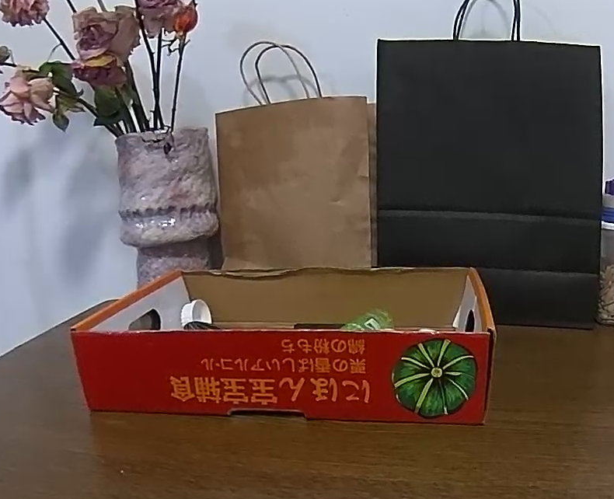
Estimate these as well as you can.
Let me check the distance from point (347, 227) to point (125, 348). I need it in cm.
About 35.3 centimetres.

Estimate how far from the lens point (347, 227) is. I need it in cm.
71.2 centimetres.

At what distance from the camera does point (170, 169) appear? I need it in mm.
Depth: 714 millimetres.

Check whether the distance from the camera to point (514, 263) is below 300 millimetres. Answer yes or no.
no

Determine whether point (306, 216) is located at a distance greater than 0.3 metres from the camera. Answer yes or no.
yes

